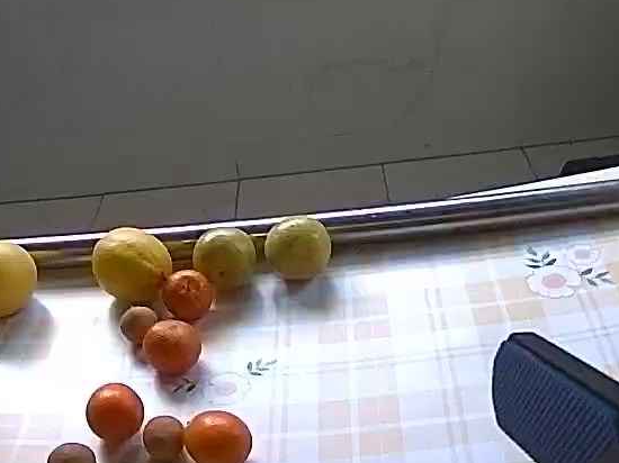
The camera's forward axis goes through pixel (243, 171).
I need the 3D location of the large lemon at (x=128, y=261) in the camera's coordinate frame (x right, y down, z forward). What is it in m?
(-0.066, 0.090, 0.595)
